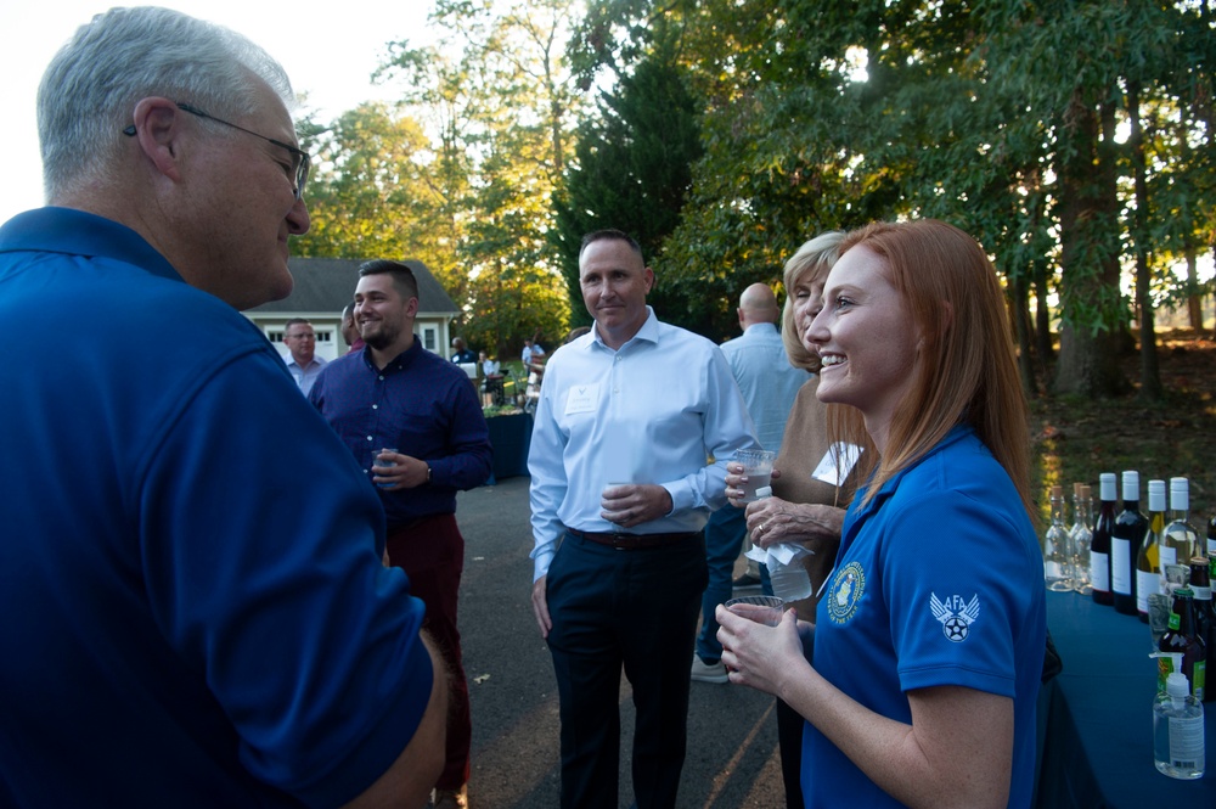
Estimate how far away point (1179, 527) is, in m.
2.594
